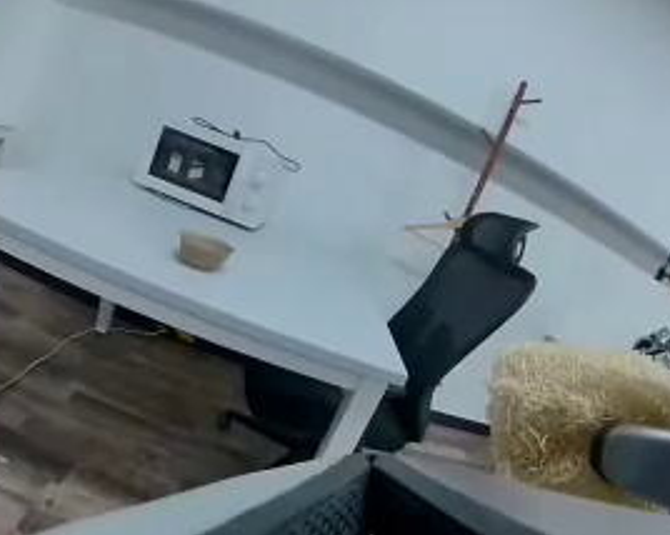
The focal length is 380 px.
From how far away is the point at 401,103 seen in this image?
5.096ft

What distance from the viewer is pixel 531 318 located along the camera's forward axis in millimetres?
1797

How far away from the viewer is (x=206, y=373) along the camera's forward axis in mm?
1641

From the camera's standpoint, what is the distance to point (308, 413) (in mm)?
977

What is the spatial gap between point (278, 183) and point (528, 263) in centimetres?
127.5

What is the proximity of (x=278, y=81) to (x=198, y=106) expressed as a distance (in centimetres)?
35.9

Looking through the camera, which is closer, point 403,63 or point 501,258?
point 501,258

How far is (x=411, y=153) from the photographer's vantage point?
5.256 feet

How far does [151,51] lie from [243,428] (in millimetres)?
1645

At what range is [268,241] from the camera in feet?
3.888

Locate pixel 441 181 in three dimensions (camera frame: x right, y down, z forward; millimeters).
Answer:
(475, -392, 1634)

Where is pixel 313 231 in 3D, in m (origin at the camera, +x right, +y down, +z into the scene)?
(-0.095, -0.160, 1.657)

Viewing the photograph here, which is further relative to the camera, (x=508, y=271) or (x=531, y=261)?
(x=531, y=261)

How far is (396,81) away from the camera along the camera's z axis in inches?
55.37

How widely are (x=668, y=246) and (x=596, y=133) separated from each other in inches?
31.73

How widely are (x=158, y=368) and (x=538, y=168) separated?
193.0 cm

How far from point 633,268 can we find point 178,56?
2.549 meters

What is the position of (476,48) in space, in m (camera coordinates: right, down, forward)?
(0.576, -0.923, 1.386)

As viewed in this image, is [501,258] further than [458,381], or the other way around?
[458,381]

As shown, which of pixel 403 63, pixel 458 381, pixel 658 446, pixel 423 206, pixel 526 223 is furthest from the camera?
pixel 458 381

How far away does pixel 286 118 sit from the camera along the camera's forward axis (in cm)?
155.2

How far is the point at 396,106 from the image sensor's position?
1555 millimetres

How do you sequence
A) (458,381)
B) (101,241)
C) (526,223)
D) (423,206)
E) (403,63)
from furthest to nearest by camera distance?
(458,381), (423,206), (403,63), (526,223), (101,241)
